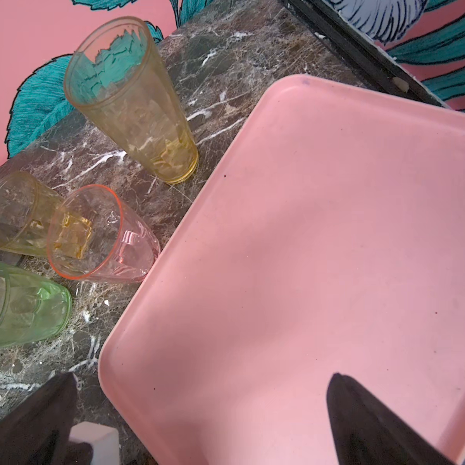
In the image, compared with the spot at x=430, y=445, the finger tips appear higher.
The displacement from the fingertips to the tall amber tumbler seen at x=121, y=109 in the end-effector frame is 5.9 centimetres left, 8.1 centimetres up and 16.8 centimetres forward.
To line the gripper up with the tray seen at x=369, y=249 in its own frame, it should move 15.2 centimetres right and 2.3 centimetres down.
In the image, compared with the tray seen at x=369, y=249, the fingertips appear lower.
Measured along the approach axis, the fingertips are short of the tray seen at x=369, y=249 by 13.9 centimetres.
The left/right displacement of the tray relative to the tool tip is 15.2 centimetres right.
